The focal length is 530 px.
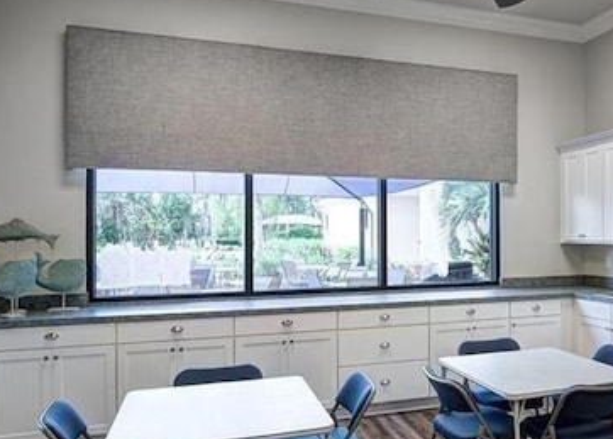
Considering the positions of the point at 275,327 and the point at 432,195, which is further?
the point at 432,195

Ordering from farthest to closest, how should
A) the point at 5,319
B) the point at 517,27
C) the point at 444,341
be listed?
the point at 517,27, the point at 444,341, the point at 5,319

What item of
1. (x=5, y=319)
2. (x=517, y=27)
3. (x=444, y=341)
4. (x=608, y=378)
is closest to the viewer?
(x=608, y=378)

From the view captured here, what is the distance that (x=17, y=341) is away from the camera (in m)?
3.48

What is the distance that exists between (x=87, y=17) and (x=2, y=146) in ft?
3.61

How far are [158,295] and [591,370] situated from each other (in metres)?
3.09

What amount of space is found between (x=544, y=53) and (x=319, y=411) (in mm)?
4362

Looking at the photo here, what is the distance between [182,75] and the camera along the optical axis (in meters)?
4.13

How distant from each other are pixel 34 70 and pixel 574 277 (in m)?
4.99

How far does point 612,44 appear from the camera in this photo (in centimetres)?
474

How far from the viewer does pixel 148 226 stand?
4282 millimetres

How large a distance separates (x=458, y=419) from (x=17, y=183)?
3354 mm

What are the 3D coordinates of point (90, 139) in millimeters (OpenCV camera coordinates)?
(-1532, -568, 3996)

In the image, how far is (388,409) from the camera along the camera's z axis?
13.6ft

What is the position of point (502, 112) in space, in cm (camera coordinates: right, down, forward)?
(185, -100, 485)

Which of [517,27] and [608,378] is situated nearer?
[608,378]

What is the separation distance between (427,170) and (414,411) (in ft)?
6.70

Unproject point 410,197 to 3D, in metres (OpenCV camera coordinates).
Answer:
(0.98, -0.20, 4.84)

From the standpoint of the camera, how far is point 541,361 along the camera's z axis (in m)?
2.82

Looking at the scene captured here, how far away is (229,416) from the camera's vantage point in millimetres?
2212

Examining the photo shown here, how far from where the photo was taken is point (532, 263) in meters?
4.96

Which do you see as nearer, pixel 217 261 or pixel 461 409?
pixel 461 409

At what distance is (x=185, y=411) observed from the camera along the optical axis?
2.30m
